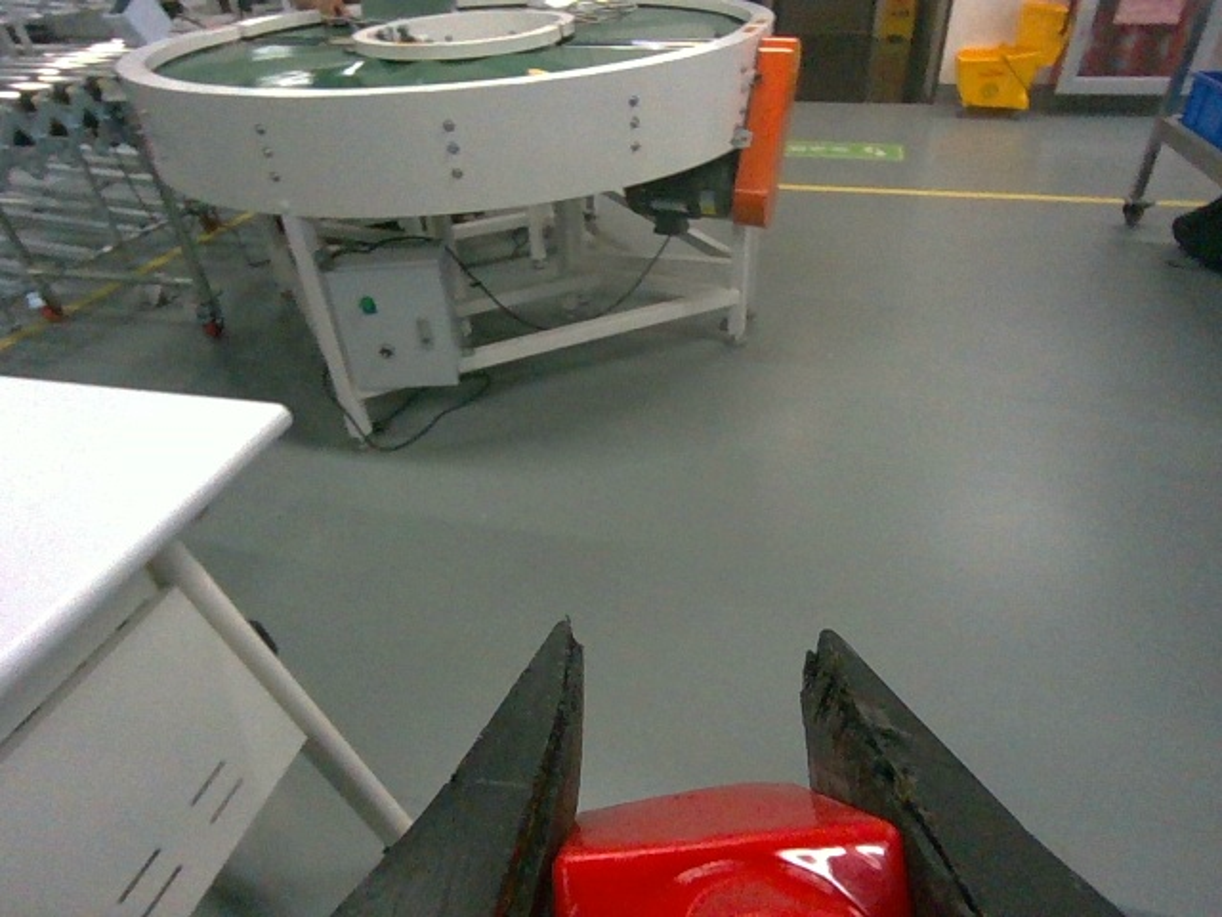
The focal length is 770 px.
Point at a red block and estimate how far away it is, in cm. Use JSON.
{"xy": [749, 849], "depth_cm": 6.7}
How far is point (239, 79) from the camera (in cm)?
182.1
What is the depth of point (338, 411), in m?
2.14
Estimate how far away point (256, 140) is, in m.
1.53
